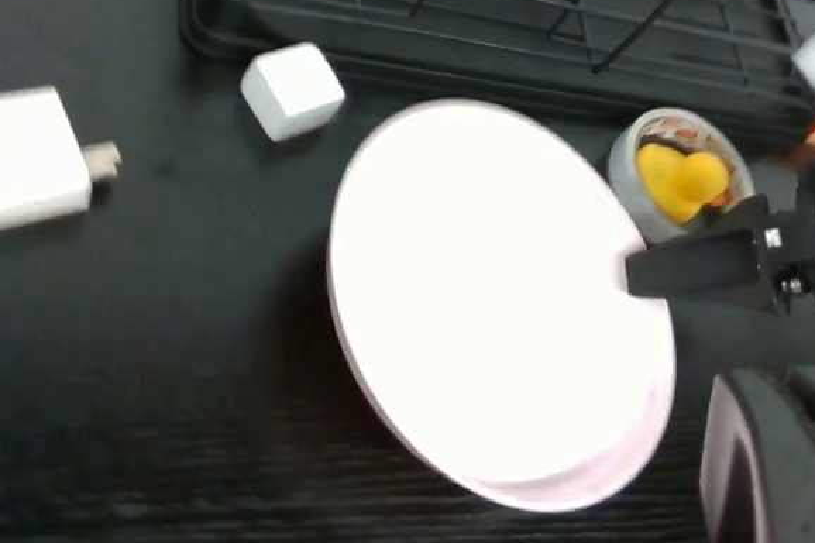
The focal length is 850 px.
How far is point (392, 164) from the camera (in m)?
0.369
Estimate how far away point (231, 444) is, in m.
0.345
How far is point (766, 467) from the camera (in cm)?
8.5
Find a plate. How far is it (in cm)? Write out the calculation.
Location: (494, 305)
Edges: (419, 105), (574, 509)
Size in pixels = √((574 − 419)² + (509 − 105)²) = 433 px
Physical size ≈ 18.1 cm
Distance = focal length × physical size ÷ size in pixels = 850 × 18.1 ÷ 433 = 35.5 cm
